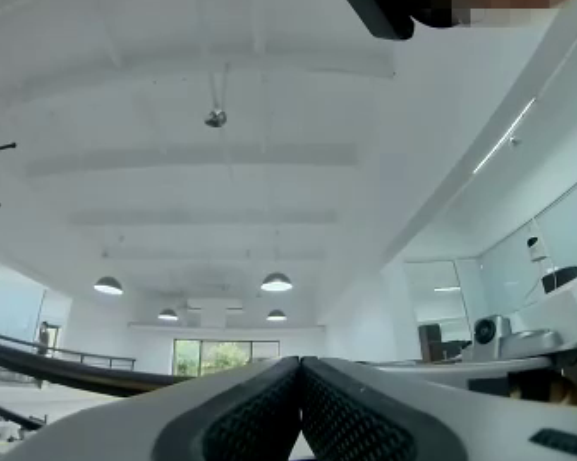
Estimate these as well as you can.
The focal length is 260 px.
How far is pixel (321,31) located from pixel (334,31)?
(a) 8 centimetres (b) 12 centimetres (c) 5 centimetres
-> b
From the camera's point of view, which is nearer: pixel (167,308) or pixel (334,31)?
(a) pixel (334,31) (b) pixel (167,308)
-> a
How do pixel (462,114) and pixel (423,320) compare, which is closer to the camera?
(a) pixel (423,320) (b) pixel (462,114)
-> b
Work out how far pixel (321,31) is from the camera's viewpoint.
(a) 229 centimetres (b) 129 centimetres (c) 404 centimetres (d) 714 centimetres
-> a
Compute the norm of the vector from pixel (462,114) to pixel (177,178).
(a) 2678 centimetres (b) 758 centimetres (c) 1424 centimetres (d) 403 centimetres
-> d
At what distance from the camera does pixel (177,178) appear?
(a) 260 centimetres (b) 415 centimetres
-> b
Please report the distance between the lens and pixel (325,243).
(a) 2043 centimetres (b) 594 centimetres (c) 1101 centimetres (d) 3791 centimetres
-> b
